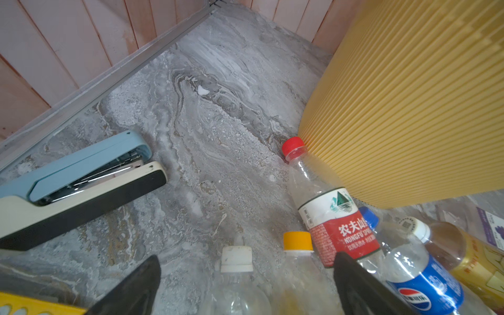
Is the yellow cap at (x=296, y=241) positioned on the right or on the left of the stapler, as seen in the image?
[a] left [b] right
b

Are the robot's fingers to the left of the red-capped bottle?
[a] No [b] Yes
b

